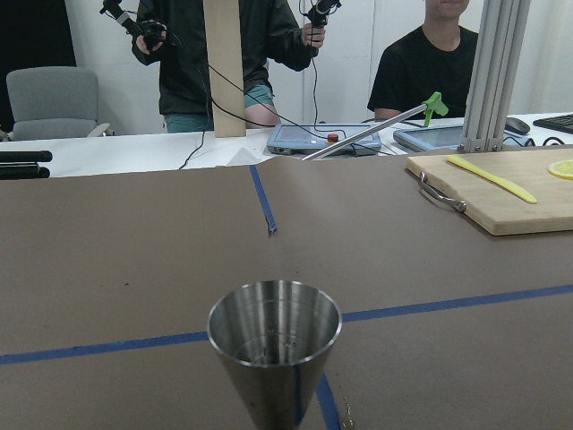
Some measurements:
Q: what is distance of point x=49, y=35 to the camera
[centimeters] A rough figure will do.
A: I'd estimate 205 centimeters.
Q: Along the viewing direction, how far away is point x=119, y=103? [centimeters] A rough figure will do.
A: Around 234 centimeters.
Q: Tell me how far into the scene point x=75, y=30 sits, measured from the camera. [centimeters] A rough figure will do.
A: 215 centimeters.
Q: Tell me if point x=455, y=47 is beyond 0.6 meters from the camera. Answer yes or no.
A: Yes
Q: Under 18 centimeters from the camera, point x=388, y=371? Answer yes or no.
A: No
